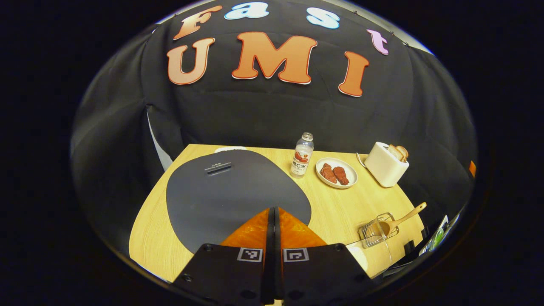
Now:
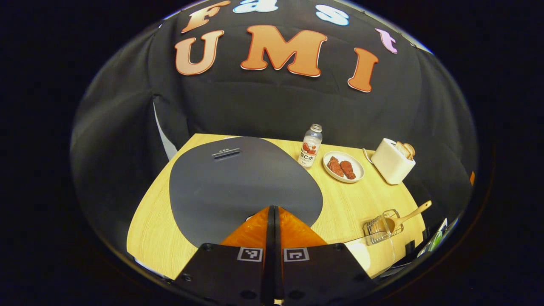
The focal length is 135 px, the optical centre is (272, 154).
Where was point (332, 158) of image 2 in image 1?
[325, 165]
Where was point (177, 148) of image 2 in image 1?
[172, 159]
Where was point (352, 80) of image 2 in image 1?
[343, 85]
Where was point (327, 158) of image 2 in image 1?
[320, 165]
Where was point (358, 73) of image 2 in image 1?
[349, 78]
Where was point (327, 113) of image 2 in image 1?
[319, 119]
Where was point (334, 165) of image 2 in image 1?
[327, 171]
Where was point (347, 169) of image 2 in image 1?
[340, 175]
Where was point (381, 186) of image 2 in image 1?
[375, 189]
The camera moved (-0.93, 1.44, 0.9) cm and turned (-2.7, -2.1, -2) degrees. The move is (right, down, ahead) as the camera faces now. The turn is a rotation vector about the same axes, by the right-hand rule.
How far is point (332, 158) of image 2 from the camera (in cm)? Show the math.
Match in image 1: (325, 165)
Lens distortion: small
With the camera's turn undone = (325, 165) rotated by (2.7, 2.1, 2) degrees = (330, 161)
Parallax in y = 161 - 158 = 3 px, too small to triangulate
Estimated depth ≈ 58.8 cm
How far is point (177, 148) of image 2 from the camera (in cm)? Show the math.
Match in image 1: (172, 159)
Lens distortion: too large to triangulate
Estimated depth ≈ 88.0 cm
